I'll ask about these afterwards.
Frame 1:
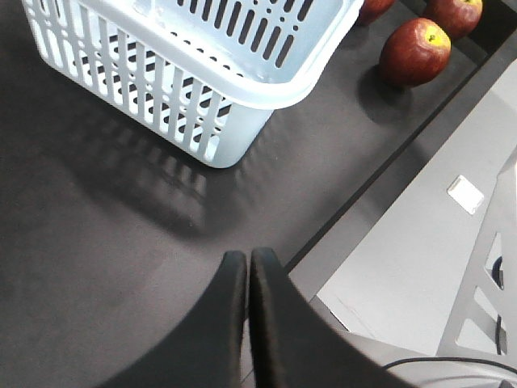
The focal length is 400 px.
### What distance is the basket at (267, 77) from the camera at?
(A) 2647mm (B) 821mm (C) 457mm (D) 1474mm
C

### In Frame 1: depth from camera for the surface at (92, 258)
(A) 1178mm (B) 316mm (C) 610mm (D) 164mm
B

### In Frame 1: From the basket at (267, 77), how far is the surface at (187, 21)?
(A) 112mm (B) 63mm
A

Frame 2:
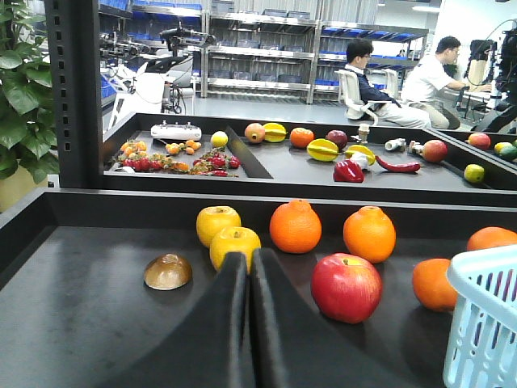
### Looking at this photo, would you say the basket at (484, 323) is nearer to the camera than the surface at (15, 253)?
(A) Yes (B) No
A

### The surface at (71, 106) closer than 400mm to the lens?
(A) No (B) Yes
A

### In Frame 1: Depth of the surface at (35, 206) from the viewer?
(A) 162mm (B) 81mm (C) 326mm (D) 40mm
C

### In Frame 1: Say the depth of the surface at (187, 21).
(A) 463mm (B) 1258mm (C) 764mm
A

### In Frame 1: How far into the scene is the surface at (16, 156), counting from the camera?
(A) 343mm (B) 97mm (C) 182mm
A

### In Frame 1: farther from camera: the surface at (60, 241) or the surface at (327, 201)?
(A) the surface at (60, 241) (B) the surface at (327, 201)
B

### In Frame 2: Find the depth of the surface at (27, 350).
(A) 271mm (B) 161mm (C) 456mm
C

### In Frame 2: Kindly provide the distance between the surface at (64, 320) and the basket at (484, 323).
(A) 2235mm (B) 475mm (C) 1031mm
B

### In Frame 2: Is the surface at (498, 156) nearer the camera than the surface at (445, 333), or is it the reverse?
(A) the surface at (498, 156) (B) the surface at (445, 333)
B

